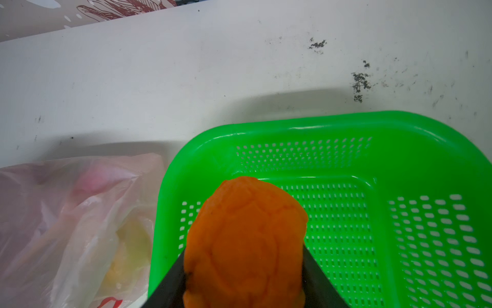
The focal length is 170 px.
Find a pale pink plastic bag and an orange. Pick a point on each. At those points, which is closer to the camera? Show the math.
Pale pink plastic bag: pixel (77, 207), depth ≈ 18.7 cm
Orange: pixel (245, 242), depth ≈ 7.2 cm
Compare the depths: 7.2 < 18.7
Closer: orange
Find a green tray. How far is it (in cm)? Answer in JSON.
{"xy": [388, 179], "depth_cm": 19.0}
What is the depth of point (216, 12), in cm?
34.1
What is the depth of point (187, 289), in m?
0.070
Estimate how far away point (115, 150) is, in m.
0.297
